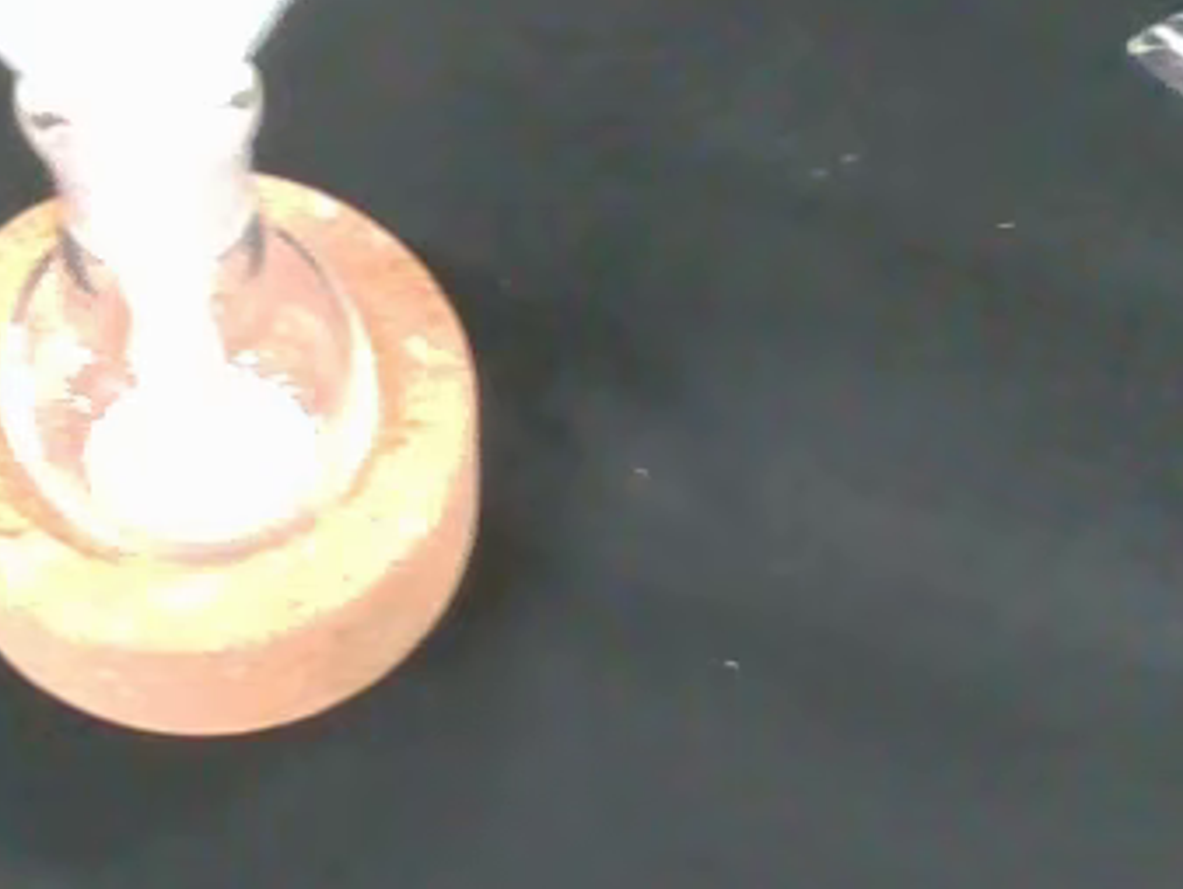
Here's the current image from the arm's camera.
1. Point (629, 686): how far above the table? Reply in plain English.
It's 0.0 cm up.
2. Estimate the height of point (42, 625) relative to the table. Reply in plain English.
Its height is 2.4 cm.
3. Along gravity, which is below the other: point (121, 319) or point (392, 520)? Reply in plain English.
Point (392, 520) is lower.
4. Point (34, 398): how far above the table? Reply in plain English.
Its height is 3.3 cm.
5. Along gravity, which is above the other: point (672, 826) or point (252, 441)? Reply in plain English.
It's point (252, 441).
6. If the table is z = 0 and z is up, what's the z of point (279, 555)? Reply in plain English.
It's 2.7 cm up.
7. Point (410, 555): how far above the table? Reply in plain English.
Its height is 2.5 cm.
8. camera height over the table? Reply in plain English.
The camera is at 29.3 cm.
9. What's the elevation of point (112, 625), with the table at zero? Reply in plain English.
Its height is 2.6 cm.
